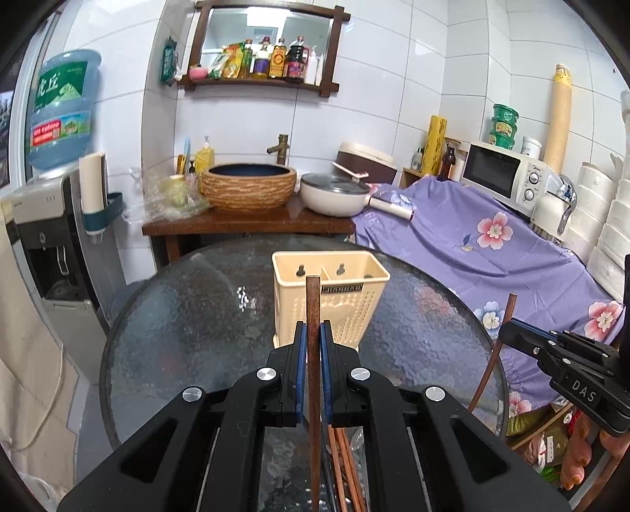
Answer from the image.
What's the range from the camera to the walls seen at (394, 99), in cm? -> roughly 106.3 cm
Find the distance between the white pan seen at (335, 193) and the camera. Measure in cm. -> roughly 82.8 cm
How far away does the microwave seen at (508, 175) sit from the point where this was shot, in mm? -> roughly 728 mm
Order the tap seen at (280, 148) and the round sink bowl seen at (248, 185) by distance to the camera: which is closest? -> the round sink bowl
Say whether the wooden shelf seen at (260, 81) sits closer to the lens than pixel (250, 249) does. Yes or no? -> no
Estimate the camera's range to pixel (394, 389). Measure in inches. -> roughly 2.7 in
